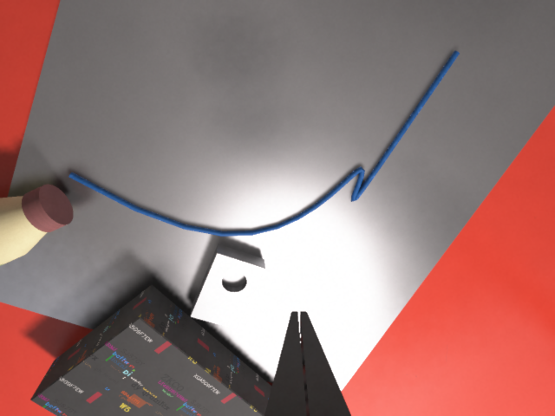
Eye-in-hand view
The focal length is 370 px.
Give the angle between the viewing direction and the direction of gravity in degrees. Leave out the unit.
24
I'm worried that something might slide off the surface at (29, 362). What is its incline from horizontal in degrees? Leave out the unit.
0
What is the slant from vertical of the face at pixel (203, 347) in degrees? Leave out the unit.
0
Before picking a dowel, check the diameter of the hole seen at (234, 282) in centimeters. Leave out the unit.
2.0
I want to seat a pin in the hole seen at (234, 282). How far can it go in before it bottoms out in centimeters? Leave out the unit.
0.8
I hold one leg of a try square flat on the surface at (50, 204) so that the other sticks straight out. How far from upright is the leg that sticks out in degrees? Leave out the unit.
90
